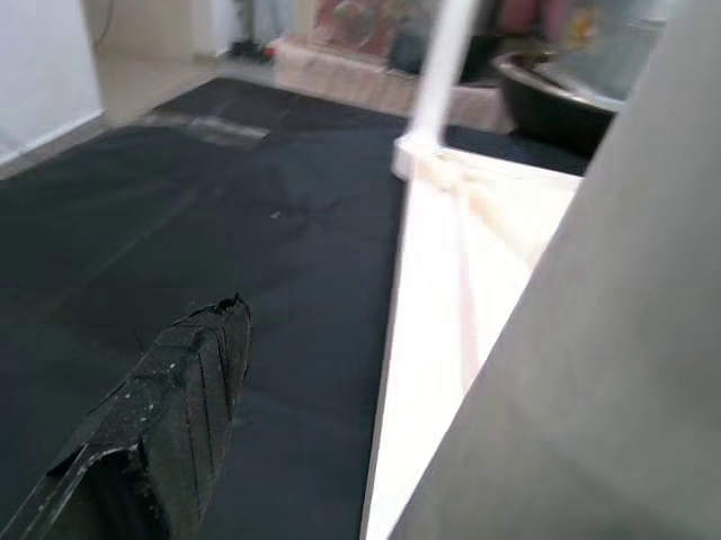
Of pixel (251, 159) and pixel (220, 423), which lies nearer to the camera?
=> The nearer one is pixel (220, 423).
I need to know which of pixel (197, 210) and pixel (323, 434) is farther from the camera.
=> I'd go with pixel (197, 210).
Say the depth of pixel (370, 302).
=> Roughly 35.6 centimeters.
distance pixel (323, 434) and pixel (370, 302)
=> It's about 12.1 centimeters.
